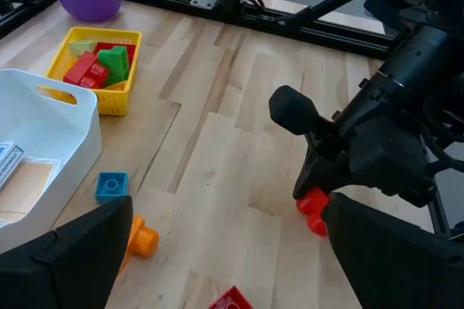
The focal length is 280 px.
Query: Sliding the red block seen at x=86, y=75 straight sideways out of the frame, which way is the longer trip, right or left?
Result: right
Query: Which half of the photo would a careless crop have to discard to lose the small blue block seen at x=111, y=189, right or left?
Result: left
Query: To slide the white tray seen at x=0, y=112 away from the centre of the photo, which side of it should I push, left or right?
Result: right
